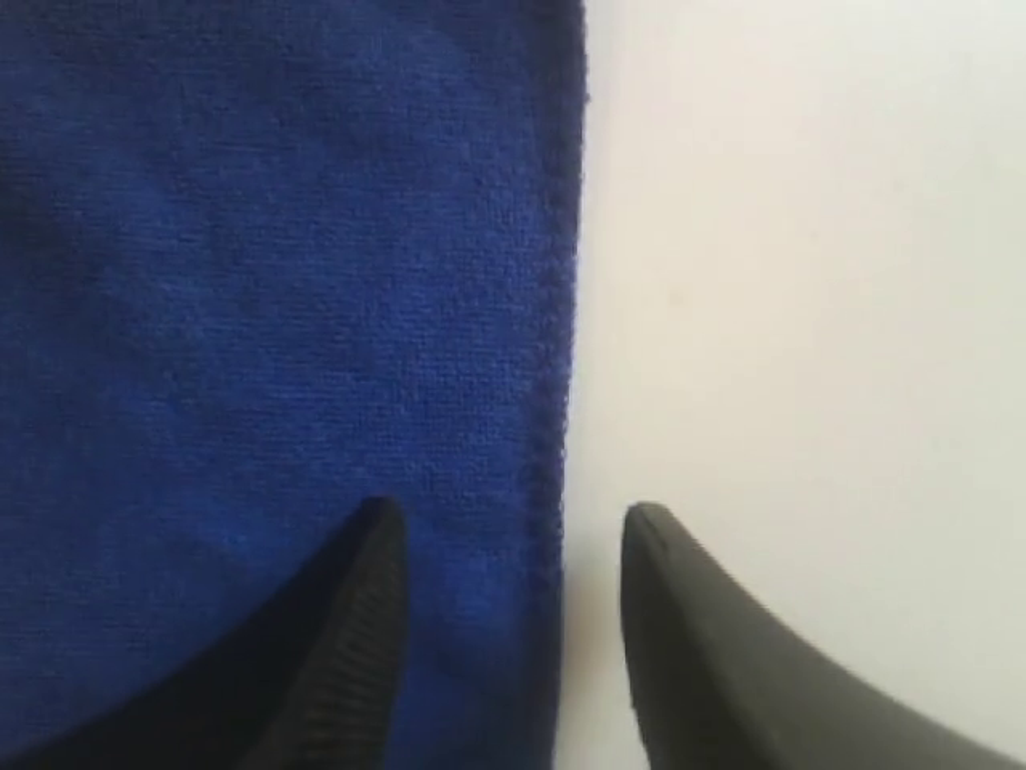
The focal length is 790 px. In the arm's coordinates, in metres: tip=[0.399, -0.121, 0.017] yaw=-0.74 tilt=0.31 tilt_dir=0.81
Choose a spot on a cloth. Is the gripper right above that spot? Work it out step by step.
Cloth: pixel (290, 217)
Spot straight below the gripper: (505, 542)
Error right in the image ≈ -0.036 m
Error up in the image ≈ 0.053 m
Image right, in the arm's axes = (cos(yaw), sin(yaw)) = (cos(-0.74), sin(-0.74)) = (0.738, -0.674)
Image up, in the arm's axes = (-sin(yaw), cos(yaw)) = (0.674, 0.738)
Move = error right * image right + error up * image up = -0.036 * (0.738, -0.674) + 0.053 * (0.674, 0.738) = (0.009, 0.063) m
New position = tip + move = (0.399, -0.121) + (0.009, 0.063) = (0.408, -0.058) m
Length of the move = sqrt(0.009^2 + 0.063^2) = 0.064 m
Lined up (within 0.02 m)? 0.064 >= 0.02, so no
